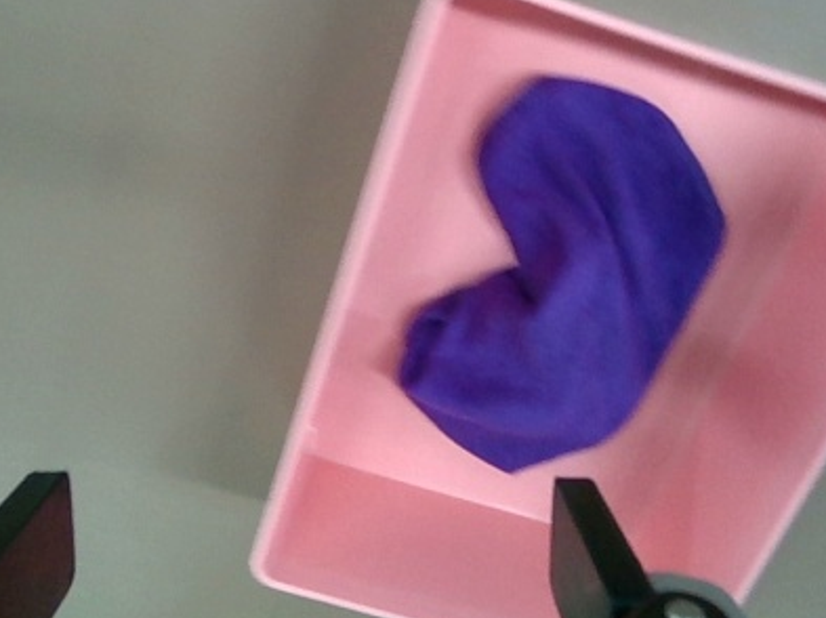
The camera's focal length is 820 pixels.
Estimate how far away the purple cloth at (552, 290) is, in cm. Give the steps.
Real size ≈ 22.0 cm
Opposite edges: (473, 450), (646, 104)
Size in the image = √((646 - 473)² + (450 - 104)²) = 387 px
Depth = focal length · real size / size in the image = 820 · 22.0 / 387 = 46.6 cm
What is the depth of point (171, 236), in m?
0.466
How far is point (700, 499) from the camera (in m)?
0.463
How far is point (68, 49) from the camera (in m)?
0.433
